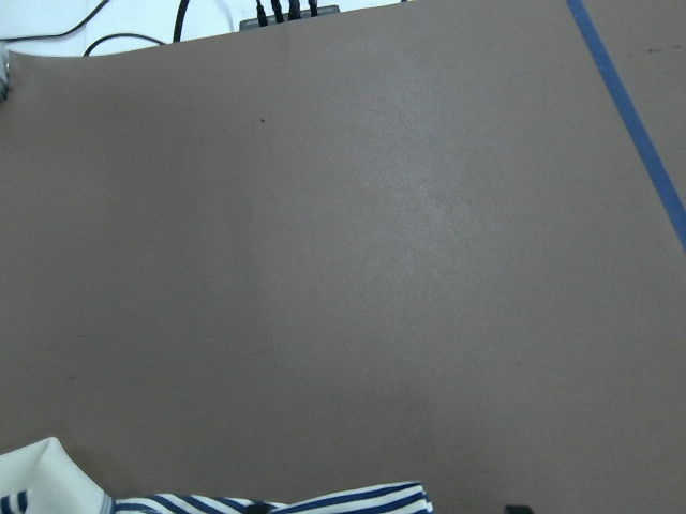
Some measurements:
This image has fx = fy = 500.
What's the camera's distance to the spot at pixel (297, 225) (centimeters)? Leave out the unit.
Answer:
27.7
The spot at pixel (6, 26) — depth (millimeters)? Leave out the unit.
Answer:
502
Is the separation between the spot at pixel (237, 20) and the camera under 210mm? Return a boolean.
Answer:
False
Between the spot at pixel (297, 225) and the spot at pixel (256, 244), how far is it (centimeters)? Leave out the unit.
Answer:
2.5
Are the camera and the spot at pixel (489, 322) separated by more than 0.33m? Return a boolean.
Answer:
False
